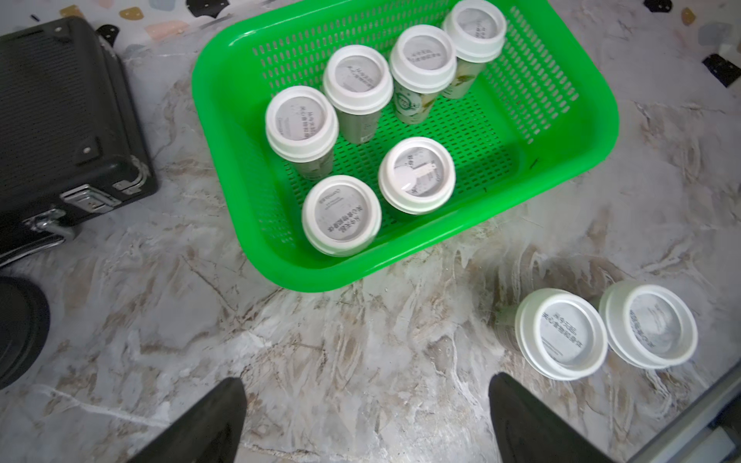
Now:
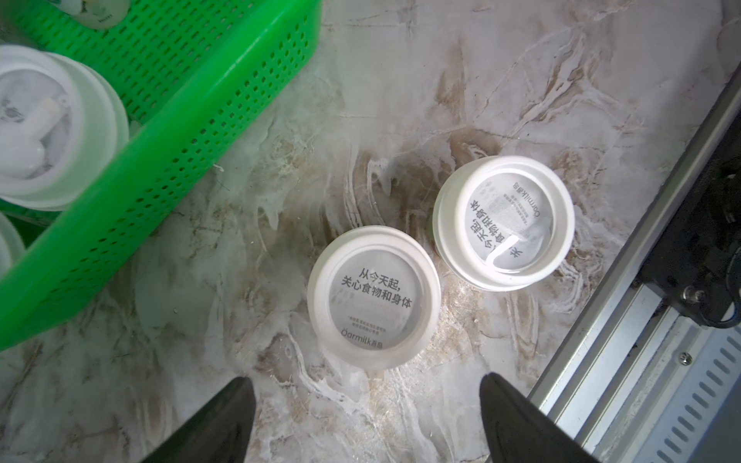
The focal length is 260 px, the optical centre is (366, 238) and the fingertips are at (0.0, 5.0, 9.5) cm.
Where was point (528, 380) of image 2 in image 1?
[617, 459]
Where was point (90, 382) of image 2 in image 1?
[318, 311]
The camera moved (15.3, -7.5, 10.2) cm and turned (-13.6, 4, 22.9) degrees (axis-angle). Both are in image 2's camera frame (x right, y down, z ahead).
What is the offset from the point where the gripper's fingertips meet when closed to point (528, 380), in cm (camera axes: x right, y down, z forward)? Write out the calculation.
Match in image 1: (617, 459)
Lens distortion: small
With the camera's turn undone = (617, 459) rotated by (13.6, -4, -22.9) degrees = (604, 274)
Shift in y = 274 - 380 = -106 px
Pixels from centre = 274 - 238 = 36 px
Depth = (focal length * move down - pixels from centre * move ahead) / shift = (260 * (-7.5) - 36 * 10.2) / (-106) = (-1950 - 367.2) / (-106) = -2317.2 / (-106) = 21.9 cm
Right of the camera ~ 13.7 cm
Down from the camera ~ 11.1 cm
Offset = (right, down, depth) - fingertips = (13.7, 11.1, 21.9) - (0.0, 5.0, 9.5) = (13.7, 6.1, 12.4) cm
Is that point where the fingertips would close? no
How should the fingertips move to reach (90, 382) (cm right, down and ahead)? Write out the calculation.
Match in image 1: (318, 311)
Lens distortion: small
With the camera's turn undone = (318, 311) rotated by (13.6, -4, -22.9) degrees = (321, 265)
Shift in x = 321 - 90 = 231 px
Pixels from centre = 321 - 366 = -45 px
Depth = (focal length * move right - pixels from centre * move ahead) / shift = (260 * 15.3 - (-45) * 10.2) / 231 = (3978 - (-459)) / 231 = 4437 / 231 = 19.2 cm
Right of the camera ~ -20.4 cm
Down from the camera ~ 10.0 cm
Offset = (right, down, depth) - fingertips = (-20.4, 10.0, 19.2) - (0.0, 5.0, 9.5) = (-20.4, 5.0, 9.7) cm
Is that point where the fingertips would close? no
